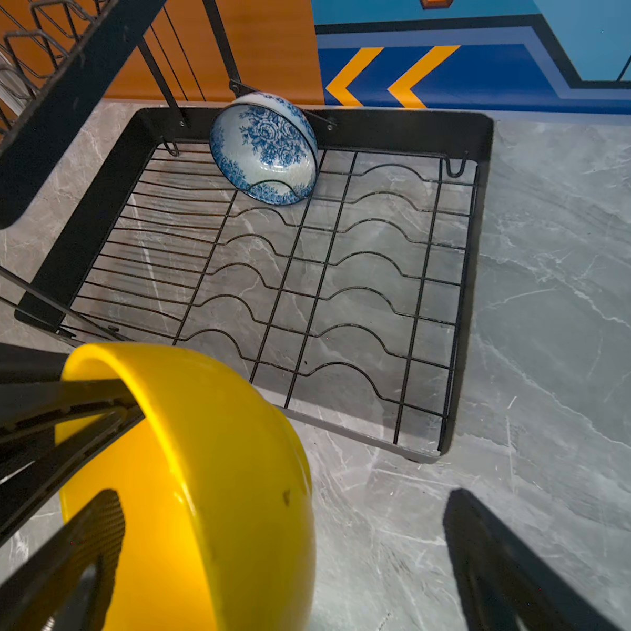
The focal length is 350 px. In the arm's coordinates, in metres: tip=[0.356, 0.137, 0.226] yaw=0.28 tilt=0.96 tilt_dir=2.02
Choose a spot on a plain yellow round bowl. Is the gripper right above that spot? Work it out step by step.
Plain yellow round bowl: pixel (208, 474)
Going straight down, the gripper lands at: (285, 507)
Offset right in the picture ≈ -0.012 m
Offset up in the picture ≈ 0.006 m
Picture right, in the arm's axes = (cos(yaw), sin(yaw)) = (cos(0.28), sin(0.28)) = (0.961, 0.276)
Picture up, in the arm's axes = (-sin(yaw), cos(yaw)) = (-0.276, 0.961)
Move = offset right · picture right + offset up · picture up = -0.012 · (0.961, 0.276) + 0.006 · (-0.276, 0.961) = (-0.013, 0.002) m
Target = tip + move = (0.356, 0.137) + (-0.013, 0.002) = (0.343, 0.139) m
Distance to move = √((-0.013)² + 0.002²) = 0.013 m
Lined up (within 0.02 m)? 0.013 < 0.02, so yes
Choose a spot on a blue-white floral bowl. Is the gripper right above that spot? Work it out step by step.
Blue-white floral bowl: pixel (261, 132)
Going straight down, the gripper lands at: (285, 507)
Offset right in the picture ≈ -0.063 m
Offset up in the picture ≈ 0.335 m
Picture right, in the arm's axes = (cos(yaw), sin(yaw)) = (cos(0.28), sin(0.28)) = (0.961, 0.276)
Picture up, in the arm's axes = (-sin(yaw), cos(yaw)) = (-0.276, 0.961)
Move = offset right · picture right + offset up · picture up = -0.063 · (0.961, 0.276) + 0.335 · (-0.276, 0.961) = (-0.153, 0.305) m
Target = tip + move = (0.356, 0.137) + (-0.153, 0.305) = (0.203, 0.442) m
Distance to move = √((-0.153)² + 0.305²) = 0.341 m
Lined up (within 0.02 m)? 0.341 ≥ 0.02, so no
